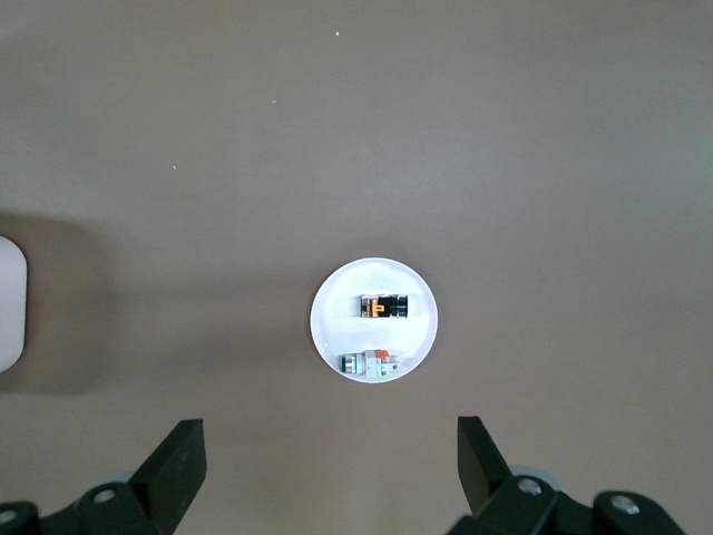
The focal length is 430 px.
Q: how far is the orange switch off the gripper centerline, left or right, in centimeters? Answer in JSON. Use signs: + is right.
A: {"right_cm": 4.6}
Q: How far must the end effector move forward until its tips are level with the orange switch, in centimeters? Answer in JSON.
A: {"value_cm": 43.5}
